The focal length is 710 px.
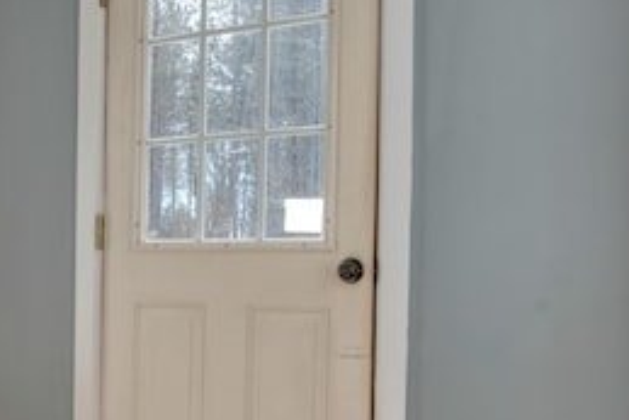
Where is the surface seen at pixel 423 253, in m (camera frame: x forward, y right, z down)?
(2.03, 0.27, 0.13)

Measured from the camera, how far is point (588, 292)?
194cm

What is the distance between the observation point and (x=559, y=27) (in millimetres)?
2012

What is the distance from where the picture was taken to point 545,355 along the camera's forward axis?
1943 mm

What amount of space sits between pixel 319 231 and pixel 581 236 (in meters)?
0.64

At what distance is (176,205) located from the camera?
2.21 meters

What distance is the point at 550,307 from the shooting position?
195 centimetres

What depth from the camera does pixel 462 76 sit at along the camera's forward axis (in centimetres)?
205

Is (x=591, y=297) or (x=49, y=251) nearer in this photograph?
(x=591, y=297)

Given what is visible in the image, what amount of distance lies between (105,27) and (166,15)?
213mm

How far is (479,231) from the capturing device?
78.9 inches

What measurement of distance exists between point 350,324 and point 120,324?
74cm

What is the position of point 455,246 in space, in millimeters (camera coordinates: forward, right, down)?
(2011, 348, 105)

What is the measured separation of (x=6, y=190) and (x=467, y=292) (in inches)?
60.6

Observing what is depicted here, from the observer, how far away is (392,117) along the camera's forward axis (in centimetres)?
205

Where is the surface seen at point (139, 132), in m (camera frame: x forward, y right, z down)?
(2.25, -0.57, -0.25)

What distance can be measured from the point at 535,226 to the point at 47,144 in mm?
1515

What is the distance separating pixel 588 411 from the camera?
6.26 feet

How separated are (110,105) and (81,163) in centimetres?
21
